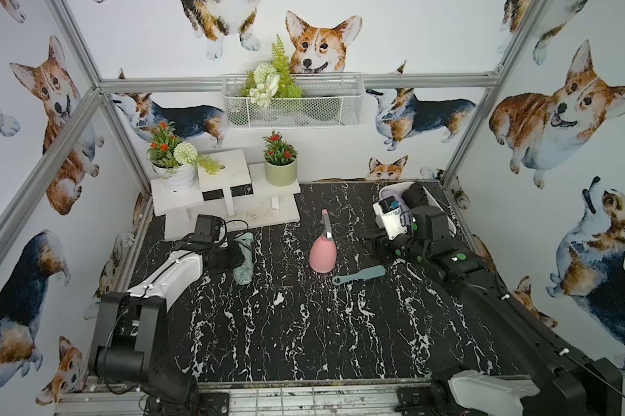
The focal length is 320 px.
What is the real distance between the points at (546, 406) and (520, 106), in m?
0.808
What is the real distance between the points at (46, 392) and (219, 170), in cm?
68.2
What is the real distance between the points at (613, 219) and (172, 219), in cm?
117.6
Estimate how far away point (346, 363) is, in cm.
82.1
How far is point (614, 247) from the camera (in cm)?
65.3
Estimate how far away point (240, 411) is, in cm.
76.0
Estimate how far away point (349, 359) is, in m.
0.830
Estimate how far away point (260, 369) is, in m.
0.814
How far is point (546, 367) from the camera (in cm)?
42.3
